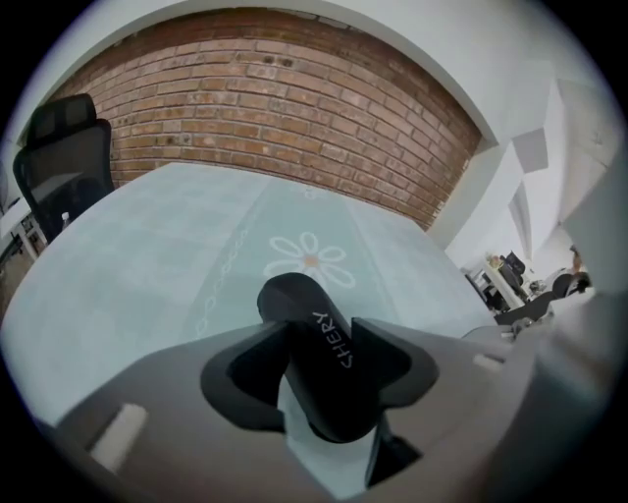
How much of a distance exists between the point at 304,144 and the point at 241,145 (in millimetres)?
249

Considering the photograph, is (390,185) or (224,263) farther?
(390,185)

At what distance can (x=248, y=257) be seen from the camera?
20.8cm

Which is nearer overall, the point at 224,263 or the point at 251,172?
the point at 224,263

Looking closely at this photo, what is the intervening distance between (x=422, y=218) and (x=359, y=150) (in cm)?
57.0

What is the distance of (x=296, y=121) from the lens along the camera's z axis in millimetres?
445

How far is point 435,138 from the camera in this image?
0.481m

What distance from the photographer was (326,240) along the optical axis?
30.5 cm

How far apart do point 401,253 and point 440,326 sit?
20.5 cm

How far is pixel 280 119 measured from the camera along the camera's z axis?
434 millimetres

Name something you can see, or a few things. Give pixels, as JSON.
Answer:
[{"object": "glasses case", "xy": [312, 364]}]

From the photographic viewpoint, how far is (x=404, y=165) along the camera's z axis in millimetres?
574

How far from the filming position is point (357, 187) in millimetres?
635

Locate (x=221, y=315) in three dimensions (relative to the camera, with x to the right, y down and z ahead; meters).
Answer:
(-0.101, 0.070, 0.135)

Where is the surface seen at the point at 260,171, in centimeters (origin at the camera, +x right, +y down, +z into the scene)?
(-23.0, -32.9, 55.3)

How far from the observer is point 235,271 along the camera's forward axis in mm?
183

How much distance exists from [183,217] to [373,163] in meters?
0.686

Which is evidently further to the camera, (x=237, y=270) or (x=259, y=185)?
(x=259, y=185)
